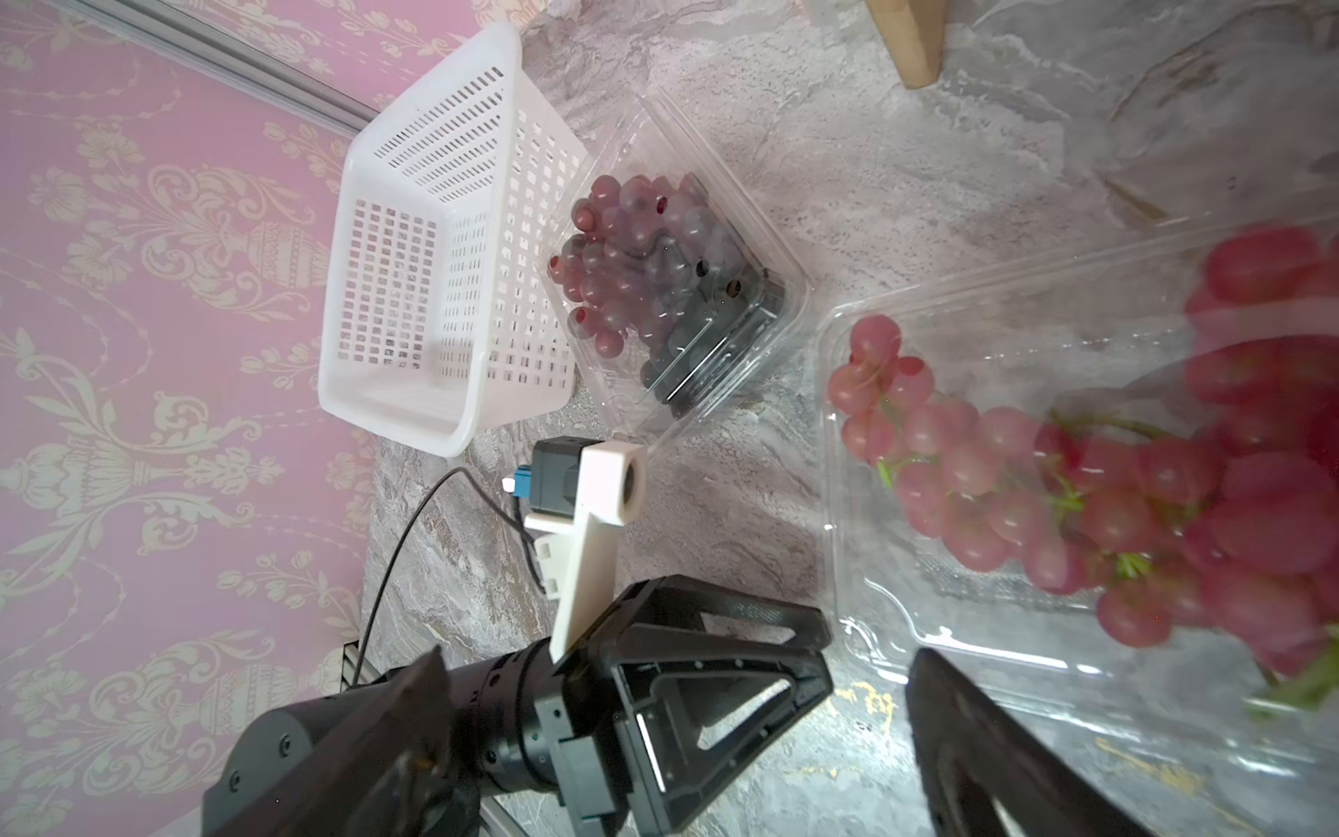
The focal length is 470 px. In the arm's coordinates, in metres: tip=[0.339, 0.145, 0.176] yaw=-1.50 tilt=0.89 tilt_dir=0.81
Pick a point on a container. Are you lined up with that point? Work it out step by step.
Container: at (676, 286)
Spot straight below the gripper: (899, 572)
Gap right in the image ≈ -0.081 m
Gap up in the image ≈ 0.131 m
Image right, in the arm's axes = (cos(yaw), sin(yaw)) = (cos(-1.50), sin(-1.50)) = (0.071, -0.997)
Image up, in the arm's axes = (-sin(yaw), cos(yaw)) = (0.997, 0.071)
Move = gap right × image right + gap up × image up = -0.081 × (0.071, -0.997) + 0.131 × (0.997, 0.071) = (0.125, 0.090) m
Goal = tip + move = (0.339, 0.145) + (0.125, 0.090) = (0.464, 0.235) m
Distance to move = √(0.125² + 0.090²) = 0.154 m
Lined up (within 0.02 m)? 0.154 ≥ 0.02, so no
